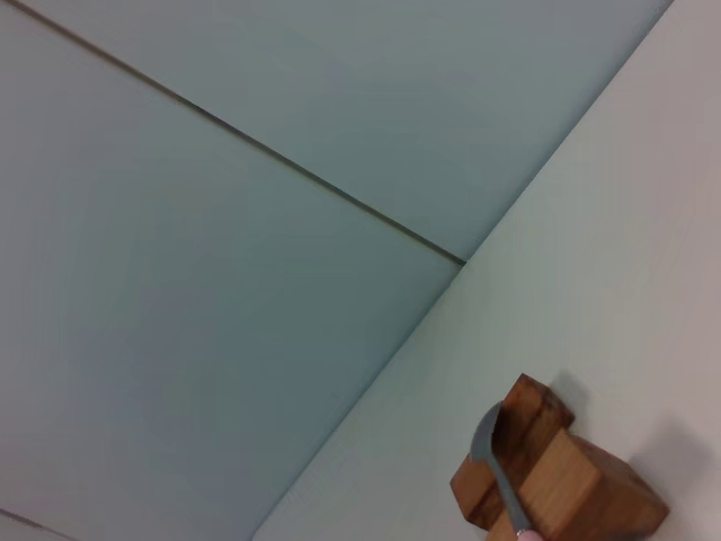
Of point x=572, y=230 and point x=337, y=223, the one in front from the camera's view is point x=572, y=230.
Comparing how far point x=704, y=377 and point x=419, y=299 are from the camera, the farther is point x=419, y=299.
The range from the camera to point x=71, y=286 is 47 centimeters.
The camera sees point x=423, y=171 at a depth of 44 centimeters.
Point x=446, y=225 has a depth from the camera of 46 centimeters.
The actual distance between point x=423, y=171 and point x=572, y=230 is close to 11 centimeters.
